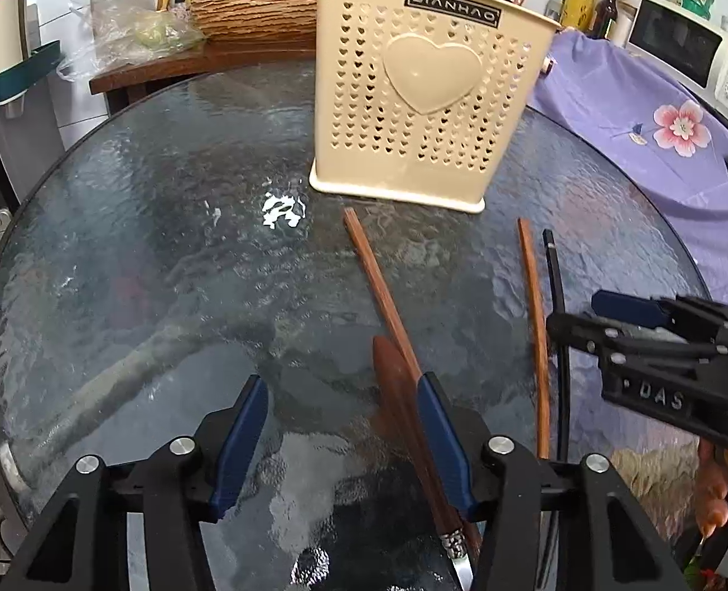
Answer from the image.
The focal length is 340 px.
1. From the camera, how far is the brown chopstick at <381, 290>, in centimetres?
Roughly 17.9 cm
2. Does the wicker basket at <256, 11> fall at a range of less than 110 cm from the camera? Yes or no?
Yes
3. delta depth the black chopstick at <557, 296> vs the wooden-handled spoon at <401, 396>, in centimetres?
Roughly 6.3 cm
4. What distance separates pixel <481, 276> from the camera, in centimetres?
Roughly 20.7 cm
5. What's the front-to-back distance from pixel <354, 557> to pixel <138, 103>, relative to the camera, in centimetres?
Roughly 23.1 cm
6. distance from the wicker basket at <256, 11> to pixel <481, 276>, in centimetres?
Roughly 66.5 cm
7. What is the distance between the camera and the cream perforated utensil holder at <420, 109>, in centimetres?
Roughly 18.2 cm
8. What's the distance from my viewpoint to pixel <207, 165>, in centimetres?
Roughly 24.8 cm
